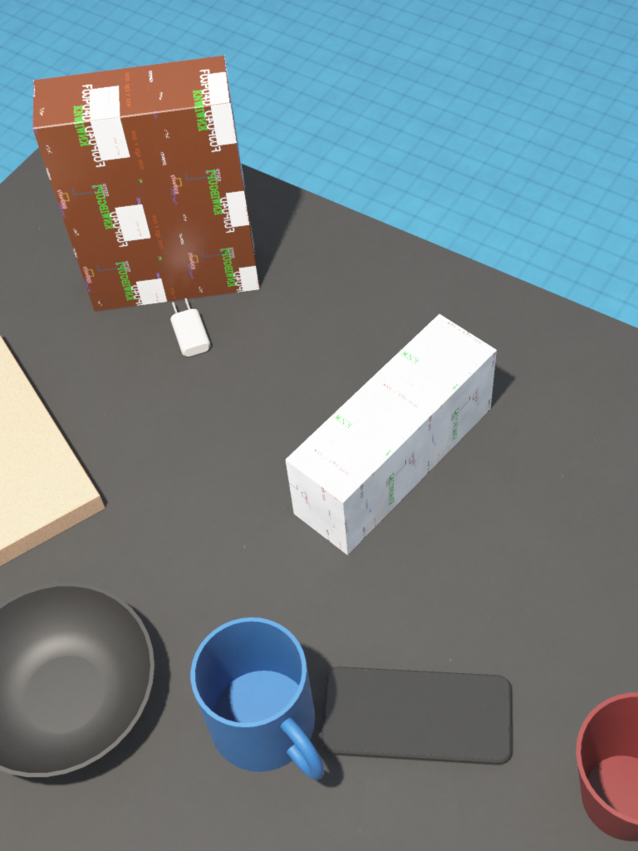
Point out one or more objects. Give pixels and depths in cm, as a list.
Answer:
- phone (417, 715): 89.1 cm
- charger (189, 332): 110.3 cm

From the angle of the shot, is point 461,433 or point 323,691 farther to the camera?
point 461,433

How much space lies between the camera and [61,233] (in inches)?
47.54

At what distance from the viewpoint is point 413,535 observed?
987 mm

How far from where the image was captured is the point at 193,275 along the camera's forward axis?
112.0 cm

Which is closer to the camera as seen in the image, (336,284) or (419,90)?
(336,284)

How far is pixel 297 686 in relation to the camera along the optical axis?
915mm

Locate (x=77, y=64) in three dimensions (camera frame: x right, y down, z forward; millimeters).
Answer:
(-478, -716, 2349)

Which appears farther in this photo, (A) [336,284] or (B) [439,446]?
(A) [336,284]

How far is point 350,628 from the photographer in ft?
3.09

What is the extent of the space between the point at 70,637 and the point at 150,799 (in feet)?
0.48

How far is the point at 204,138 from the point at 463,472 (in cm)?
35.7

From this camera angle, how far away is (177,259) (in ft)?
3.61

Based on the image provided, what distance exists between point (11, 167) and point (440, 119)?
80.1cm

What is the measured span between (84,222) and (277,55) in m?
1.40

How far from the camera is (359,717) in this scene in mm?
893

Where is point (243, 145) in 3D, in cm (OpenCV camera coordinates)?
(-13.9, -51.8, 219.0)

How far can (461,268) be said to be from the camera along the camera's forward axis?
1149 mm
